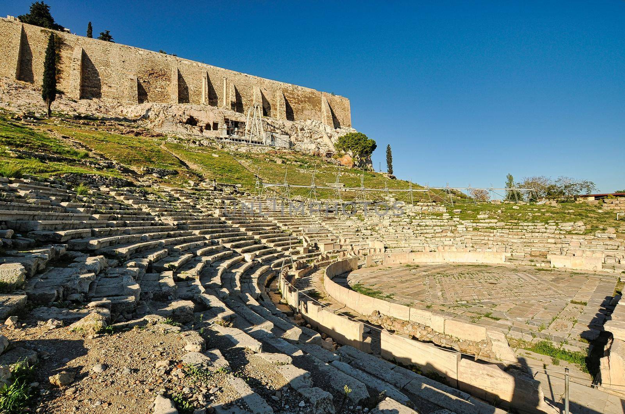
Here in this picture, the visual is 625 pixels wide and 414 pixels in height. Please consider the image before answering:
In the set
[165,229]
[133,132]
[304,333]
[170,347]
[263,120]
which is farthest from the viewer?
[263,120]

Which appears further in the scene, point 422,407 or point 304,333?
point 304,333

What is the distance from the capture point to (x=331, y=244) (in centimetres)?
1719

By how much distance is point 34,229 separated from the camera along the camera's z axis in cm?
643

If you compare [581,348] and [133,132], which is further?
[133,132]

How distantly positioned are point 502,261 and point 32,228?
59.9 ft

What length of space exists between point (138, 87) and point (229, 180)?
33846mm

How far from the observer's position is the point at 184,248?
1017cm

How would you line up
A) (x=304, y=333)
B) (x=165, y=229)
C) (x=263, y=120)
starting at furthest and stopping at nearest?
(x=263, y=120), (x=165, y=229), (x=304, y=333)

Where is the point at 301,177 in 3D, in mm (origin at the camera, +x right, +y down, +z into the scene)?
(-1438, -3859, 36594)

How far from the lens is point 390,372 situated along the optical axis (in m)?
4.53

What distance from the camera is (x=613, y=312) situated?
19.7ft

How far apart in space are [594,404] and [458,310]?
3.75 metres

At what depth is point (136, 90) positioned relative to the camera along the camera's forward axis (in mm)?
47188

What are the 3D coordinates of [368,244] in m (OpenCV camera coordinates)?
(3.54, 2.39, 18.00)

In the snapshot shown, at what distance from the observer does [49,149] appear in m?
19.1

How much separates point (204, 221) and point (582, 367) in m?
14.2

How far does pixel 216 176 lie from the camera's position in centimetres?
2856

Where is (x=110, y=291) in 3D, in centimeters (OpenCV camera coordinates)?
(-353, 147, 494)

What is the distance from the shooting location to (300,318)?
785 cm

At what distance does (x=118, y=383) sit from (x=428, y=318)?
6334 mm

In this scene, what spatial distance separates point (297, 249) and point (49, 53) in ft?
151

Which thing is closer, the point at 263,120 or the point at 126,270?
the point at 126,270
